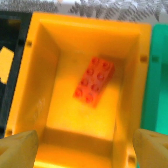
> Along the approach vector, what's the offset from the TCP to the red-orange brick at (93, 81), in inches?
3.7
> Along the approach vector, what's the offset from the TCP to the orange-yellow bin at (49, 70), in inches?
4.1
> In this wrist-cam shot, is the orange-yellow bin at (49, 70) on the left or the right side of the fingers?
left
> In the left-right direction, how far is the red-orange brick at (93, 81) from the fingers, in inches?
right: 0.5
